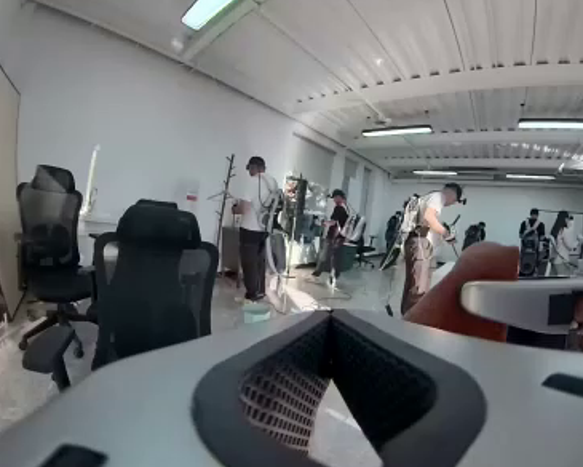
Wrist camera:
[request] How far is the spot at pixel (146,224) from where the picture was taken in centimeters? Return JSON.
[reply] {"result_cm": 100}
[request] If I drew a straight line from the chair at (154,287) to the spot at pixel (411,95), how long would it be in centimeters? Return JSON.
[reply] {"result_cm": 323}
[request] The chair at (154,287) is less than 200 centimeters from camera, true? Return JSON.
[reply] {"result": true}
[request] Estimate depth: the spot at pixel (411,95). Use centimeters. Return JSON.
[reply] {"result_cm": 249}
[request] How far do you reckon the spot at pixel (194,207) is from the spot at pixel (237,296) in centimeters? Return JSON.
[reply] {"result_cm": 125}
